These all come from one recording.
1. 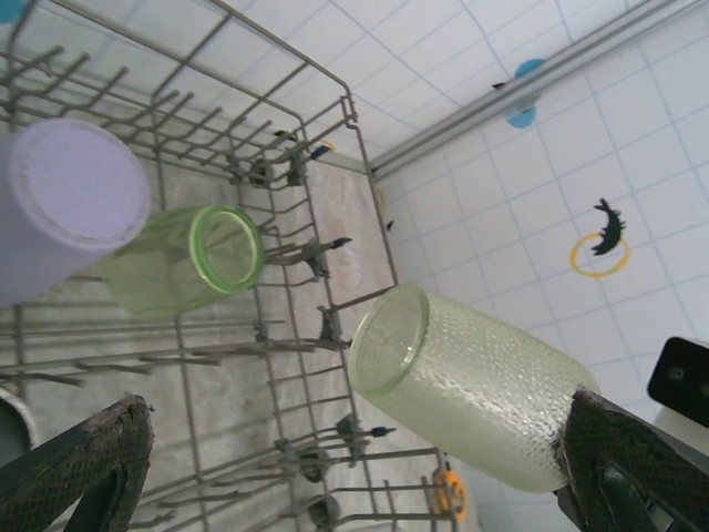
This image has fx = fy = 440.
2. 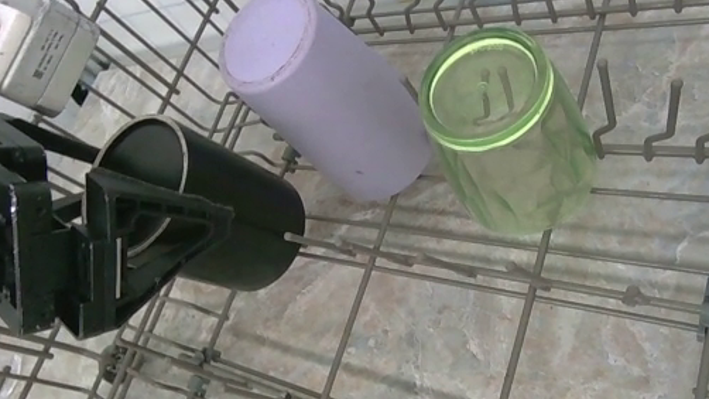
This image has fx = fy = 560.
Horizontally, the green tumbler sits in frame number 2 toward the right.
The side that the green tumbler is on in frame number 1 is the left.
